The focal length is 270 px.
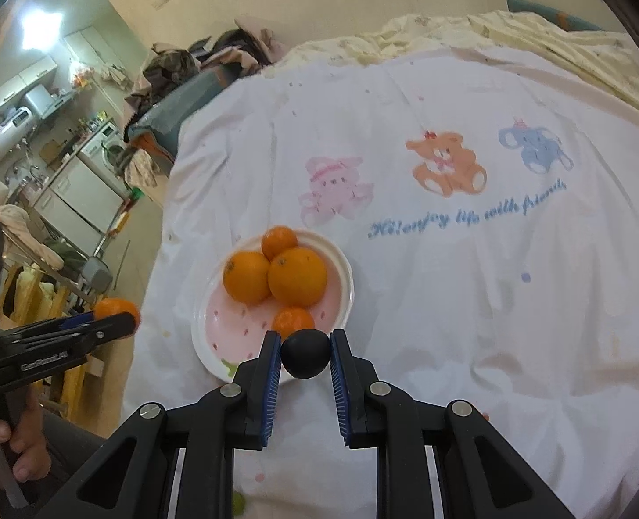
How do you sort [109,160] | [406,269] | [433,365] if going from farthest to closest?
[109,160] > [406,269] > [433,365]

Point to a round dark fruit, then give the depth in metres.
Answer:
(306, 352), 0.109 metres

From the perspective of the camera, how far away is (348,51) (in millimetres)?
728

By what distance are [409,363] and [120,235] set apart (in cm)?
244.2

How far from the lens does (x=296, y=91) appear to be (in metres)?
0.536

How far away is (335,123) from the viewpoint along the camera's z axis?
0.477 meters

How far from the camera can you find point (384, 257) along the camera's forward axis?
28.4 cm

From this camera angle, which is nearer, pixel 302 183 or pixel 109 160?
pixel 302 183

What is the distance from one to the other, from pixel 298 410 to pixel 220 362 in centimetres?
10.0

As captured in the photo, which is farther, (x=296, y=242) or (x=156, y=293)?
(x=156, y=293)

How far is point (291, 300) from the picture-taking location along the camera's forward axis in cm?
27.2

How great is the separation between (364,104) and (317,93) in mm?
141

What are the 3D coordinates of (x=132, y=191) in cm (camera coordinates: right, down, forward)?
(-189.6, -72.6, 222.2)

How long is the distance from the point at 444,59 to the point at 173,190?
769mm

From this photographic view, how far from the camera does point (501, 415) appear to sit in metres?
0.153

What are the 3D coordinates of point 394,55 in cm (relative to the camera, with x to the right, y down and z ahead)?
(24.8, -65.1, 65.7)

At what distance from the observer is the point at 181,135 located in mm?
522

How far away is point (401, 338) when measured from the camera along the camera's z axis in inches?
9.02
